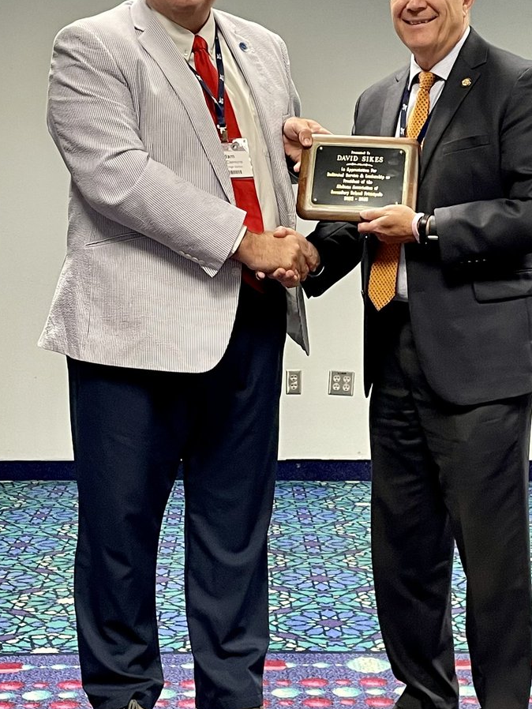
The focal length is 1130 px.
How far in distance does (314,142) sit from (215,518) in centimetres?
91

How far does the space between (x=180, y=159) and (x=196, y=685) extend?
124cm

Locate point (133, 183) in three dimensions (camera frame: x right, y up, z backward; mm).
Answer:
(-284, 365, -2409)

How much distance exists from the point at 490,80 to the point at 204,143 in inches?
25.2

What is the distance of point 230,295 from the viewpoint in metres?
2.53

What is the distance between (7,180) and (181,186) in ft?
10.1

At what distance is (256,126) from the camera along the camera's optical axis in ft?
8.67

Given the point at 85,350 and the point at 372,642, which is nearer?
the point at 85,350

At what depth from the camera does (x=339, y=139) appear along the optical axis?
2540 mm

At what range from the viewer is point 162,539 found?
4492mm

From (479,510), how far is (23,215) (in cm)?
347

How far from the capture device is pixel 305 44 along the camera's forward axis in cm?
530

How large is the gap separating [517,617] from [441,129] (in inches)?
42.1

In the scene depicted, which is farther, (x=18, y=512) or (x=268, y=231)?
(x=18, y=512)

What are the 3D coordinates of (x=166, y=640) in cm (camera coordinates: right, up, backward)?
(-30, -85, -339)

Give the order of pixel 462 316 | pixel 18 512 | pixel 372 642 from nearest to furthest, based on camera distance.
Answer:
pixel 462 316, pixel 372 642, pixel 18 512

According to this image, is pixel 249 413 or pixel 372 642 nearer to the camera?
pixel 249 413

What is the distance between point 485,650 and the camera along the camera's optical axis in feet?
8.02

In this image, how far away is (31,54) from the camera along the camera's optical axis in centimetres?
525

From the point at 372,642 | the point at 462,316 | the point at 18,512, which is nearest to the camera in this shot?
the point at 462,316

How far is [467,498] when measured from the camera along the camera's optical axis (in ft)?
8.01

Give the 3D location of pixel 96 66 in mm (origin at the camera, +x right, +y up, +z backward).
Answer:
(-369, 627, -2455)

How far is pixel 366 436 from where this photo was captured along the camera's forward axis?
5.46 metres
